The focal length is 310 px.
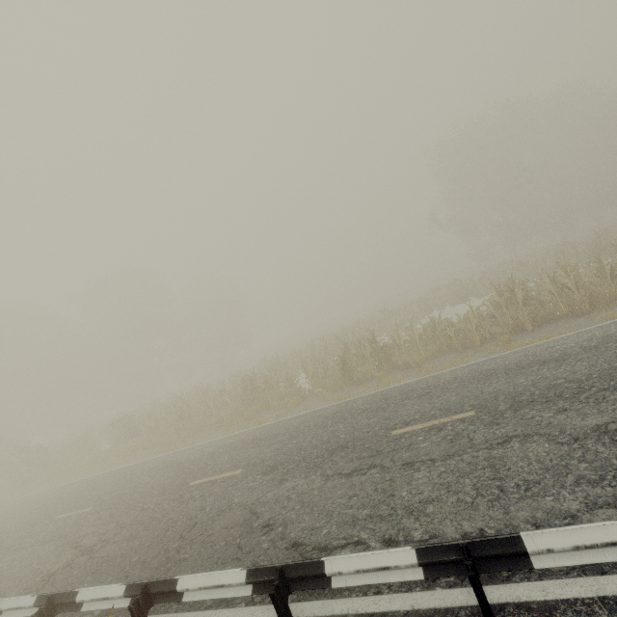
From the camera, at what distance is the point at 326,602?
3.69 m

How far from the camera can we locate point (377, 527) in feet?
14.5

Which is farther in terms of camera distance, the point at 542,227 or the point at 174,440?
the point at 542,227

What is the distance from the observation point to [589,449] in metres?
4.25

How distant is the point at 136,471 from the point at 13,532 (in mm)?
3875

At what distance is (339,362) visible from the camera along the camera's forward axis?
13.2 m

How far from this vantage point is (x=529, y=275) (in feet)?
74.2

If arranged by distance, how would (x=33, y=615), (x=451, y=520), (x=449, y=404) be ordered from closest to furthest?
(x=451, y=520) → (x=33, y=615) → (x=449, y=404)

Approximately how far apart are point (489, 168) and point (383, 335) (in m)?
23.9

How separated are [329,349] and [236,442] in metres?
11.9

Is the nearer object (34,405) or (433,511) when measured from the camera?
(433,511)

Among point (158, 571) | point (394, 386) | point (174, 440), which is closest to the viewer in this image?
point (158, 571)

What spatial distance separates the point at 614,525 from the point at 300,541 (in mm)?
3921

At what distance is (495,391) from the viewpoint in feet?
22.6

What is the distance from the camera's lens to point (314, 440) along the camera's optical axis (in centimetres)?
820

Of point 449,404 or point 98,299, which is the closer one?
point 449,404

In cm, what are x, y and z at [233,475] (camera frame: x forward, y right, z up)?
(799, -194, -433)

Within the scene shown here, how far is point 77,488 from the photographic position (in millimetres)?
13281

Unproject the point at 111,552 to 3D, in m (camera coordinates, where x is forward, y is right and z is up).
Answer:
(6.69, -4.28, -5.30)
